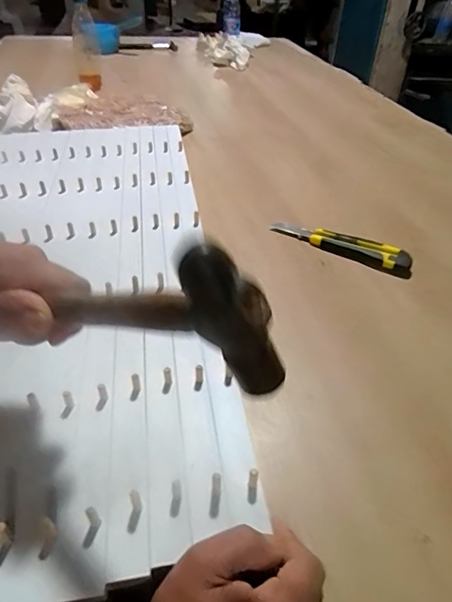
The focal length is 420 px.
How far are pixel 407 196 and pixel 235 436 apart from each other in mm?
609

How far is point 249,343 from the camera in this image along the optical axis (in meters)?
0.169

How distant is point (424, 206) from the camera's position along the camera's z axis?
71.2 cm

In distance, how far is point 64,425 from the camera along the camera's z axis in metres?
0.317

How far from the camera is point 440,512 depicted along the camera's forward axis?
31.8 centimetres

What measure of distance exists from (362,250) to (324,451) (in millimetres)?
311

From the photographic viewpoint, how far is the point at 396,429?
375 millimetres

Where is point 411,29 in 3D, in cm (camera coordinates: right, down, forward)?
(86.6, -126.7, 196.2)

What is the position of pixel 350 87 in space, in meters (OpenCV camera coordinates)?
(0.385, -0.659, 1.299)

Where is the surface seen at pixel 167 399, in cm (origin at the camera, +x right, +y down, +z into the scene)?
(-4.7, 7.9, 33.9)

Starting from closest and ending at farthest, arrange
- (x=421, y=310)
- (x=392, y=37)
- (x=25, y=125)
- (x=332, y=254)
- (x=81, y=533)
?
1. (x=81, y=533)
2. (x=421, y=310)
3. (x=332, y=254)
4. (x=25, y=125)
5. (x=392, y=37)

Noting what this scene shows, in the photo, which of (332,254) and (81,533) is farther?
(332,254)

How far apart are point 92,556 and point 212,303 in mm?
187

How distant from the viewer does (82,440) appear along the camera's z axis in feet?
1.014

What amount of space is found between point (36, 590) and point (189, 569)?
0.087 metres

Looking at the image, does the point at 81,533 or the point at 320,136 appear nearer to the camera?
the point at 81,533

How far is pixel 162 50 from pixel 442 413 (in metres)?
1.652

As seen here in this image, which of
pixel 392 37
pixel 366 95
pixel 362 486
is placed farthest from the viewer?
pixel 392 37

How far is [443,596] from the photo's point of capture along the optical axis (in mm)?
281

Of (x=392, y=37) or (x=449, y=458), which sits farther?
(x=392, y=37)

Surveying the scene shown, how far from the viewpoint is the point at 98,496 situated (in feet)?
0.902

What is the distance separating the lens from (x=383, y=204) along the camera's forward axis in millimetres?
741

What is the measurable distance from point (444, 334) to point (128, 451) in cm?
36.0
